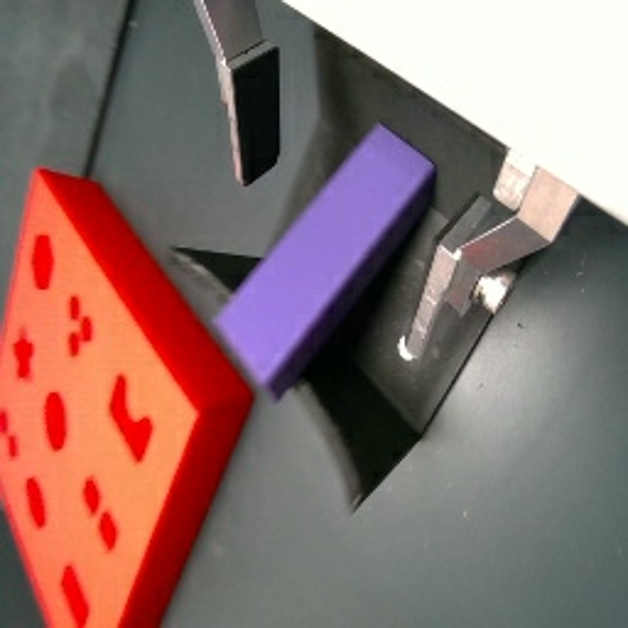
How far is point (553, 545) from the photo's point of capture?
0.536 feet

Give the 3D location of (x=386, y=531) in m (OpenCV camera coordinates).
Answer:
(0.043, 0.086, 0.205)

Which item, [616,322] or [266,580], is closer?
[616,322]

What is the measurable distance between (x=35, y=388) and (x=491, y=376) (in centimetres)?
34.2

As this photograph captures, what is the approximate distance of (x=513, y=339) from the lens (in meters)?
0.17

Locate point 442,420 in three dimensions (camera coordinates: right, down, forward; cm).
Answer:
(6.7, 3.8, 18.7)

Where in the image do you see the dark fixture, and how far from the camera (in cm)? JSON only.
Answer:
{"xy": [374, 447], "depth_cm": 15.6}

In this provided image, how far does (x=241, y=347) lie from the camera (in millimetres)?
150

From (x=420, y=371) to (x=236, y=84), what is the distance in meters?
0.12

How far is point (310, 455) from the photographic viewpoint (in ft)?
0.75

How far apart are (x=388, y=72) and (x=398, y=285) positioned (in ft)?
0.24

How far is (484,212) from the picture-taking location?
0.12 m

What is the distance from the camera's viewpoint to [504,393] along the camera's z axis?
172 mm

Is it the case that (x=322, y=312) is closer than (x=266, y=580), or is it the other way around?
(x=322, y=312)

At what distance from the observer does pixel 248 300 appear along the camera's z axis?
0.512 feet

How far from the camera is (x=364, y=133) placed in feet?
0.63

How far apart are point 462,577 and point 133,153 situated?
1.059ft

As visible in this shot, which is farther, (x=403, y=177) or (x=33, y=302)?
(x=33, y=302)
